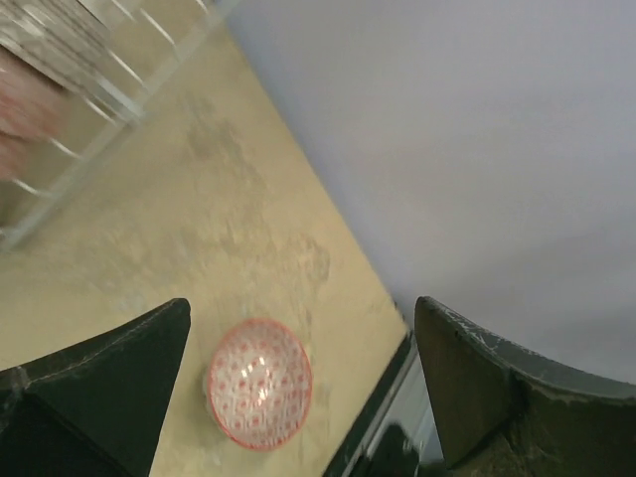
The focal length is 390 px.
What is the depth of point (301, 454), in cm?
43.1
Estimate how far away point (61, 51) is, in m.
0.225
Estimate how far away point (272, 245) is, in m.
0.504
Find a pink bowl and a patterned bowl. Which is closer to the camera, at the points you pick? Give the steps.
Pink bowl: at (34, 101), depth ≈ 22.9 cm
Patterned bowl: at (259, 375), depth ≈ 39.5 cm
Depths: 22.9 < 39.5
Closer to the camera: pink bowl
